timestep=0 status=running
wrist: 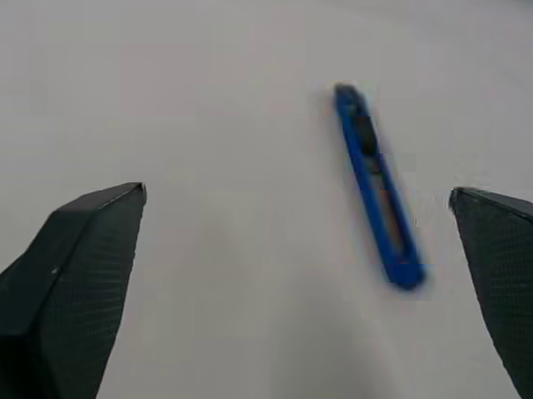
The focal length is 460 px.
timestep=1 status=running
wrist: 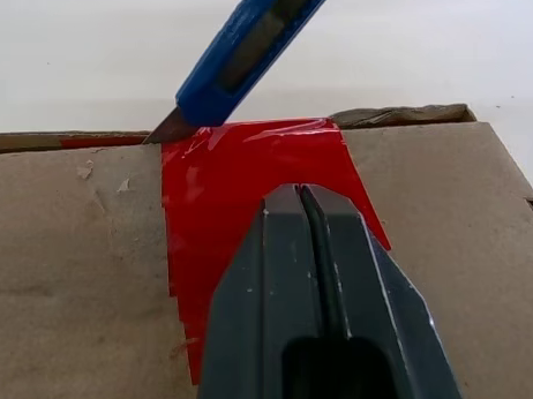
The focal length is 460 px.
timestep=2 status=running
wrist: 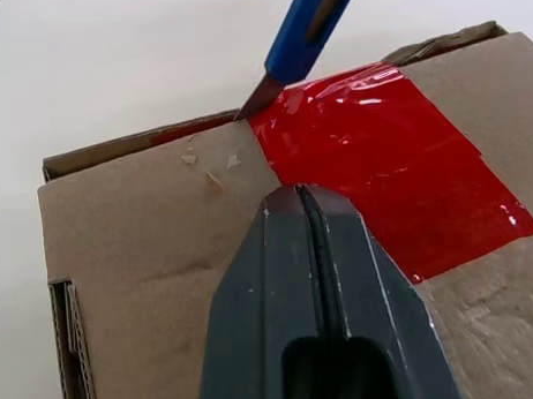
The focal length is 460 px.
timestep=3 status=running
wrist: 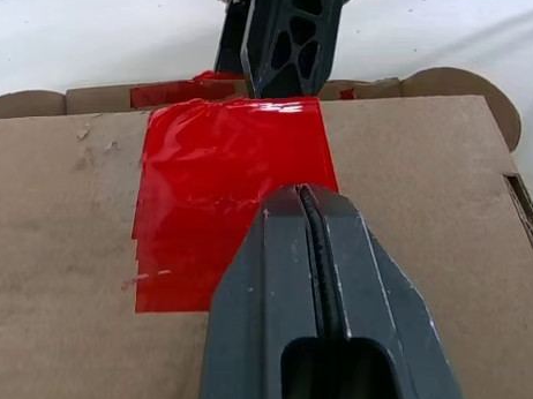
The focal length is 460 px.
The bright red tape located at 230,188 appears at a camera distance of 0.106 metres.
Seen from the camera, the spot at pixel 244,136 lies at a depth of 0.114 metres.
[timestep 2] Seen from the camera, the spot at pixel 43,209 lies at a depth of 0.104 metres.
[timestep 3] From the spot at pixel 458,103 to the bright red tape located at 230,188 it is 0.068 metres.
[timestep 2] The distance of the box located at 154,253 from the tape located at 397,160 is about 0.061 metres.
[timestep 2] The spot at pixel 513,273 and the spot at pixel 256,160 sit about 0.061 metres from each other.
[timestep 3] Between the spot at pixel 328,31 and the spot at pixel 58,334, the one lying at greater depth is the spot at pixel 328,31.
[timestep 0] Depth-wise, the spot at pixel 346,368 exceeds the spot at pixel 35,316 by 0.079 metres.
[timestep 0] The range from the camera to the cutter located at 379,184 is 0.204 metres.
